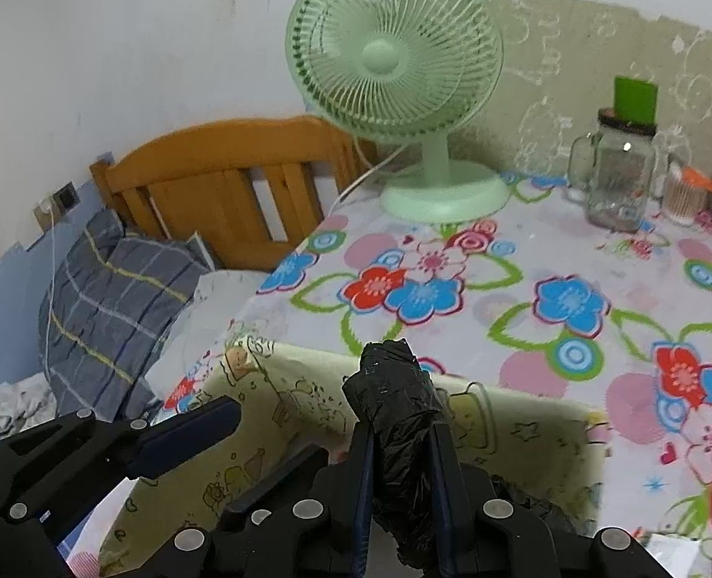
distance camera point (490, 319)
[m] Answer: Around 0.315 m.
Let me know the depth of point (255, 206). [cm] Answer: Approximately 81.8 cm.
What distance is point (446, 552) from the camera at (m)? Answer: 0.062 m.
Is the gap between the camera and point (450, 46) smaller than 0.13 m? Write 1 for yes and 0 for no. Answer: 0
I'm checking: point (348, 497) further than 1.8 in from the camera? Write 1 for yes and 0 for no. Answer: 1
